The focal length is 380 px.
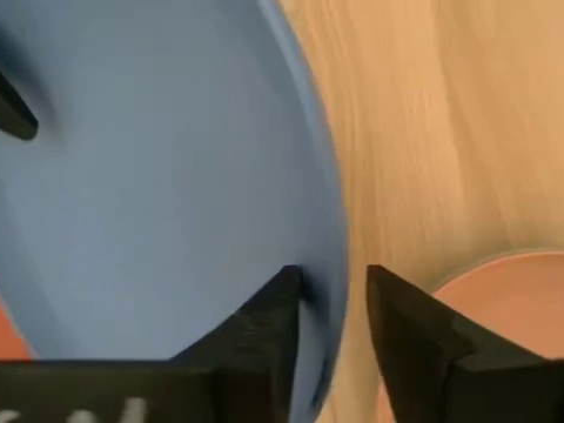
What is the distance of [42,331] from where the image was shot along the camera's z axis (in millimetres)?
182

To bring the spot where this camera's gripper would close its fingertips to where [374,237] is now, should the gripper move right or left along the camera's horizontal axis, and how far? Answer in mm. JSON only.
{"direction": "right", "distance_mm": 45}

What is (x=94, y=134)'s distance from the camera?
152 mm

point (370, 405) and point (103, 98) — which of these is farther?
point (370, 405)

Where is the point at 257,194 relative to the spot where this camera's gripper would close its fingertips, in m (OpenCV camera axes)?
(-0.023, -0.024, 0.002)

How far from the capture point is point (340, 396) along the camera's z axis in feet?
0.902

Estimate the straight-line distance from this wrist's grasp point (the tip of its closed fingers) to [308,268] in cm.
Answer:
1.1

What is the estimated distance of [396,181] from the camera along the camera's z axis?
24.8cm

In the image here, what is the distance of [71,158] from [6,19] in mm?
56

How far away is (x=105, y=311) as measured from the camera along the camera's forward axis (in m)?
0.168

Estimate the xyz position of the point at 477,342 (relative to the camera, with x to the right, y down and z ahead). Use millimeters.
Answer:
(33, 22, 61)

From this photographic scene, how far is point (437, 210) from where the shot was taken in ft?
0.787

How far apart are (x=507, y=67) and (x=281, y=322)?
242 mm

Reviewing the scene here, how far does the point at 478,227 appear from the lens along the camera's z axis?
0.764ft

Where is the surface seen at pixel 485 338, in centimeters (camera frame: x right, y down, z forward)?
(3.5, 2.2, 6.2)

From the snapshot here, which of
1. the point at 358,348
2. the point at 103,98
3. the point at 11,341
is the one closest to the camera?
the point at 103,98

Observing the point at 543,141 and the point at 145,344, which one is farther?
the point at 543,141

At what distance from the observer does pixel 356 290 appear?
0.255 meters

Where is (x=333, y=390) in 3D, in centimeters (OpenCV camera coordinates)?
(3.8, 13.4, 28.1)

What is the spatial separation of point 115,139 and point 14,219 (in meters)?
0.081

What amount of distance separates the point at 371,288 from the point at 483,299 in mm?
158

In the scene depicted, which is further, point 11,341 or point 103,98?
point 11,341

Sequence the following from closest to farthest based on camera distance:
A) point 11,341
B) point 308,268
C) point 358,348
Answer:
point 308,268 < point 358,348 < point 11,341

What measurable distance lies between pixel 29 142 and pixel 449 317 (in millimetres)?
183

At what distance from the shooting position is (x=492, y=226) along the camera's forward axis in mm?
231

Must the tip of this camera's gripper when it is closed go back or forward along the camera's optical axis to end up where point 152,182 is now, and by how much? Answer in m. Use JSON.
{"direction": "forward", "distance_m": 0.031}

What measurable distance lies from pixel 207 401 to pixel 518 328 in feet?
0.777
